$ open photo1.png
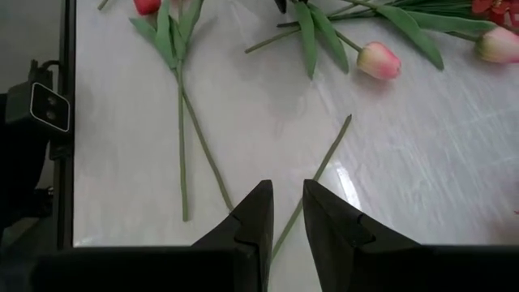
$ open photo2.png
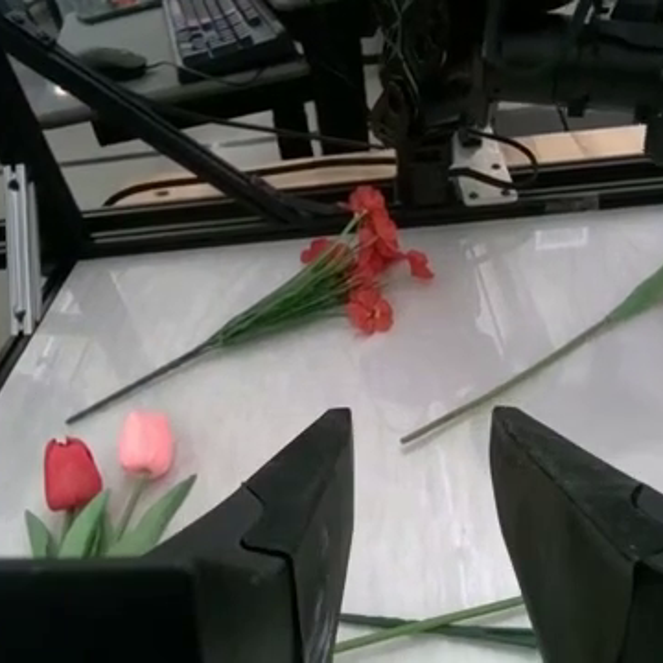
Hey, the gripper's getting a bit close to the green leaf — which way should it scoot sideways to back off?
Right.

